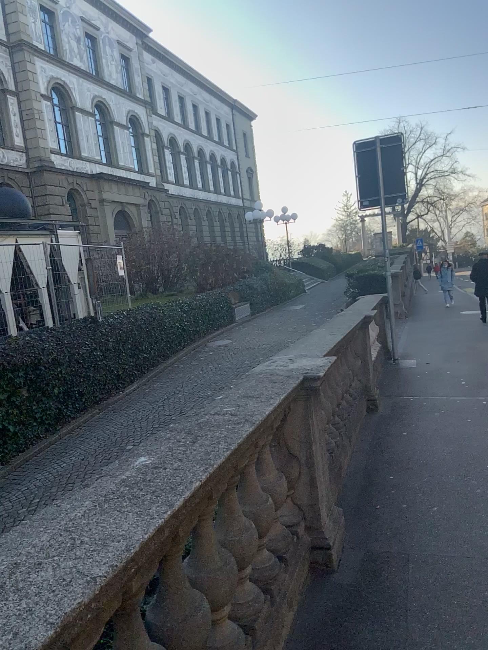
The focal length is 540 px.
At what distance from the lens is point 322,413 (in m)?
3.59

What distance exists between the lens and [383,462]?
424cm

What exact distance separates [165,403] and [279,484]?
2.69 ft

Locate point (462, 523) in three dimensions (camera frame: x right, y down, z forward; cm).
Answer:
(130, 122, 319)

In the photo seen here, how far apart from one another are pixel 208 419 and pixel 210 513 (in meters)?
0.32

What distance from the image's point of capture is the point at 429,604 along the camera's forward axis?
2.47m

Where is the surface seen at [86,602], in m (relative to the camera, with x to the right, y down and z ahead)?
(-0.27, 0.49, 0.93)

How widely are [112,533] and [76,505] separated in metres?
0.18

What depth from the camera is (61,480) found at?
1452 millimetres

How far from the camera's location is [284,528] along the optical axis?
106 inches

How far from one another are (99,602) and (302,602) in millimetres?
1816

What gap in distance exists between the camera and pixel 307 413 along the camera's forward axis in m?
2.86

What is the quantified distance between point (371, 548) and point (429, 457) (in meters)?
1.52

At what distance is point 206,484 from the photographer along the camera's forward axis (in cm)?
149

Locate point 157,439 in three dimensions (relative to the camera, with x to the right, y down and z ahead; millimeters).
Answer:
(-271, 386, 1709)

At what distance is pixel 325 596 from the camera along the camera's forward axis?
258cm

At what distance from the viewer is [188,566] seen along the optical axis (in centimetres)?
177
